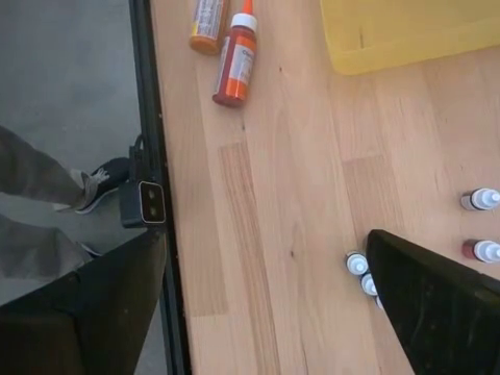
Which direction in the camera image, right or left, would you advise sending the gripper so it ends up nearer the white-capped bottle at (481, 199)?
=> Right.
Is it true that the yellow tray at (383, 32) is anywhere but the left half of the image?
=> Yes.
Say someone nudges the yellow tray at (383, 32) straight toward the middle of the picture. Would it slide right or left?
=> Left.
